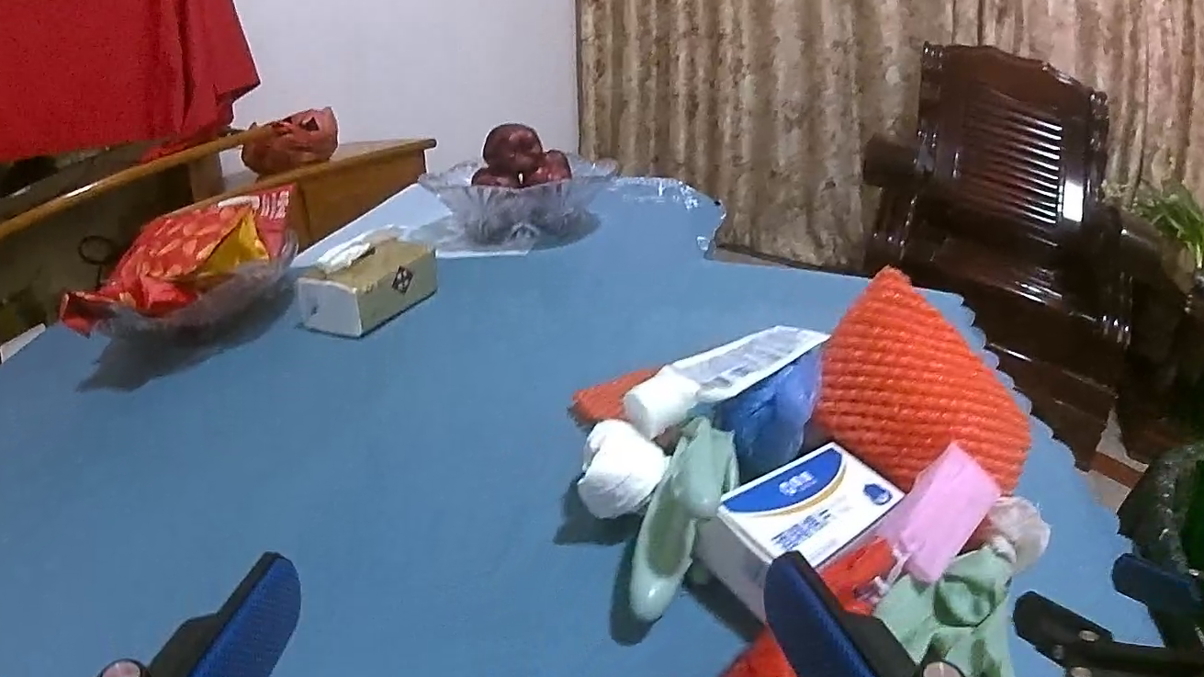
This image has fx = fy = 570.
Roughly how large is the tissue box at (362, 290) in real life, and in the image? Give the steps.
True span: about 14.4 cm
Edges: (303, 315), (436, 260)
Span in pixels = sqrt((436 - 303)^2 + (315 - 260)^2) = 144 px
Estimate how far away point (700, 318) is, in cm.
48.5
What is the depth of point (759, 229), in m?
2.190
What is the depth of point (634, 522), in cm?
28.8
